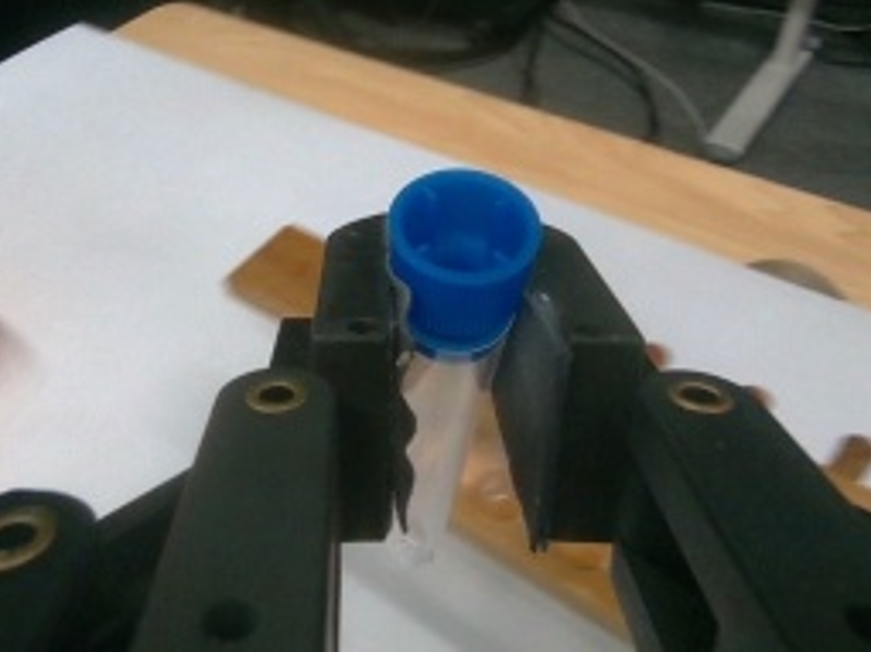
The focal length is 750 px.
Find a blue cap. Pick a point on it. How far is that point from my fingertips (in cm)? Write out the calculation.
Where the fingertips would meet: pixel (429, 284), depth ~ 11.2 cm
Blue cap: pixel (466, 227), depth ~ 7.9 cm
Ahead = object depth - fingertip depth = 7.9 - 11.2 = -3.3 cm
Right of the fingertips ~ 0.1 cm
Down from the fingertips ~ -0.8 cm
Distance = sqrt(ahead**2 + right**2 + down**2) = sqrt((-3.3)**2 + 0.1**2 + (-0.8)**2) = 3.4 cm
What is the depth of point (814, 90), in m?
1.53
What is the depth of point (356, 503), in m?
0.07
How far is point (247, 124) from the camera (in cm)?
48.2
